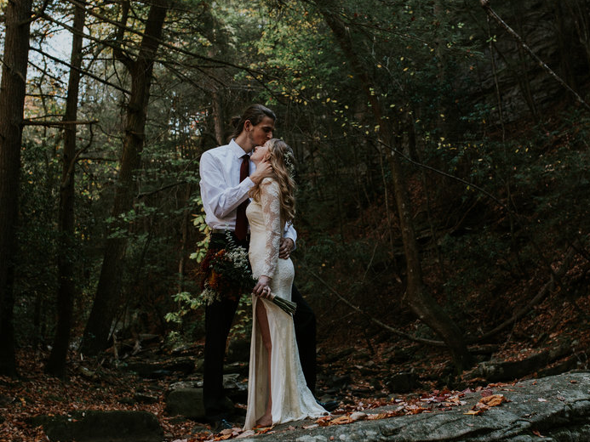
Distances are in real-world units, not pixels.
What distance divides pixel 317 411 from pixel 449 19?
1202 cm

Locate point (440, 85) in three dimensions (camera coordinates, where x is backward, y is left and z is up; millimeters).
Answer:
(-16885, -3822, 3565)

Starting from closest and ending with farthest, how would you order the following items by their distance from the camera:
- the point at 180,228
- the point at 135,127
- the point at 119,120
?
1. the point at 135,127
2. the point at 180,228
3. the point at 119,120

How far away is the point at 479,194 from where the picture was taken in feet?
51.2

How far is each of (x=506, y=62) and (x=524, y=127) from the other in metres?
1.87

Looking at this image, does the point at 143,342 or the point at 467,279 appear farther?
the point at 143,342

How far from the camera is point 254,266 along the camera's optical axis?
15.4 ft

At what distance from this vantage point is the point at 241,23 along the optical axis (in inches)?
847

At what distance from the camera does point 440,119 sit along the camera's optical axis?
17015 millimetres

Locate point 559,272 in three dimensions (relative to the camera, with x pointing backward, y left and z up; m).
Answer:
(-11.80, -4.89, -0.95)

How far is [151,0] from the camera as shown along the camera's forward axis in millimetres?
12409

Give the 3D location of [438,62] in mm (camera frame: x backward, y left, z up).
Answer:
(-16929, -3788, 4180)

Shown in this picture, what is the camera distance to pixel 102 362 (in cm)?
1407

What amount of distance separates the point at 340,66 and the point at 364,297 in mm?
5958

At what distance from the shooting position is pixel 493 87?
19.1 m

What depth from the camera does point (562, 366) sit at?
9240mm

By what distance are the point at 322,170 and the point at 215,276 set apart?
1583 cm

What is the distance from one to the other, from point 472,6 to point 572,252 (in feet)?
29.6

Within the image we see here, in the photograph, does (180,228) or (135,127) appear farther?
(180,228)

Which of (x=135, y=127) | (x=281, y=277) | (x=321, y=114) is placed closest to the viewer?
(x=281, y=277)

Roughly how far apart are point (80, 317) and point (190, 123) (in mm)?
6694

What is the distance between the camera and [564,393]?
382 cm

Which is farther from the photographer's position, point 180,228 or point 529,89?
point 180,228
